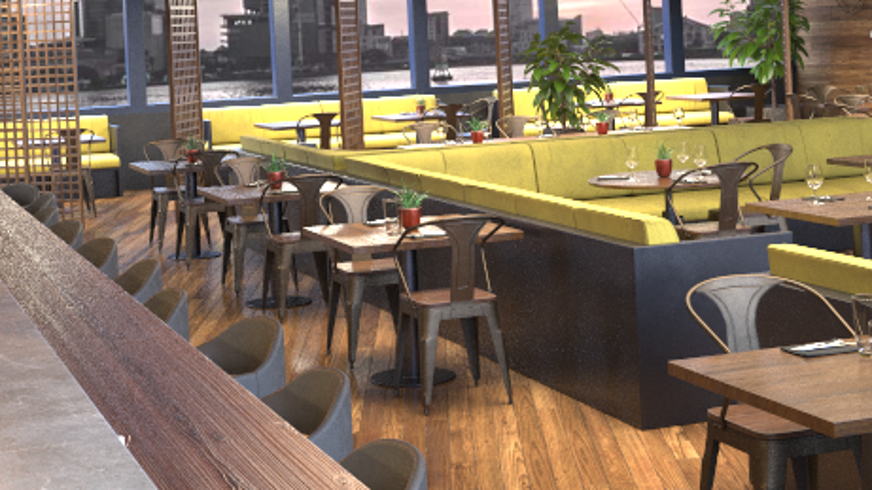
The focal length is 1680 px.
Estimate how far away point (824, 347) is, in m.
5.15
